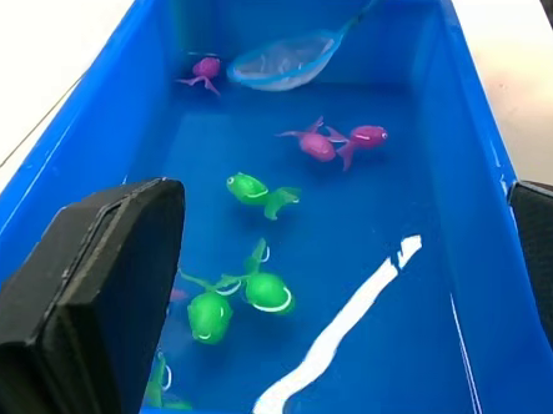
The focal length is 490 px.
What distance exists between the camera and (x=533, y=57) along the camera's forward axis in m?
0.44

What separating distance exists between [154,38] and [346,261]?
18.3cm

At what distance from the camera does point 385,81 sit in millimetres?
340

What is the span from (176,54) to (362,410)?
262mm

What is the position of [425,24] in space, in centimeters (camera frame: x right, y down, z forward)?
(9.6, -11.9, 31.2)

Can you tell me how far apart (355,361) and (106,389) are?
164 millimetres

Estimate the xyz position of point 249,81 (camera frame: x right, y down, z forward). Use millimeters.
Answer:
(-18, -85, 337)

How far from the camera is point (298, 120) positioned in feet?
1.07

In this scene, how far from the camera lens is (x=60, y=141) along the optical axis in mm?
215

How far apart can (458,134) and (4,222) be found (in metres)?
0.21

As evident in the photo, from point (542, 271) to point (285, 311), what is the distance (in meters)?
0.15

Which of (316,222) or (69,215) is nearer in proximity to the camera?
(69,215)

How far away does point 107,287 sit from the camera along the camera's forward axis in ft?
0.20

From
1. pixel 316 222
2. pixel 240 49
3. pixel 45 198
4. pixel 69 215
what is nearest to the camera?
pixel 69 215

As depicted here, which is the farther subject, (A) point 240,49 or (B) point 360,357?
(A) point 240,49

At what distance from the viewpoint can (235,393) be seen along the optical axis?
204 millimetres

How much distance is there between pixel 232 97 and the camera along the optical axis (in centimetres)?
34.5

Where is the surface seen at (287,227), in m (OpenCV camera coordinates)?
(0.006, 0.011, 0.263)

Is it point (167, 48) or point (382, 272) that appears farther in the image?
point (167, 48)

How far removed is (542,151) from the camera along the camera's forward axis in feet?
1.10

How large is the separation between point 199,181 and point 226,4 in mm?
125

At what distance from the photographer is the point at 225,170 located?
29.8 centimetres

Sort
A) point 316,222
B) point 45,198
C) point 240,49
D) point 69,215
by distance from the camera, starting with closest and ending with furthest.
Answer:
point 69,215 → point 45,198 → point 316,222 → point 240,49
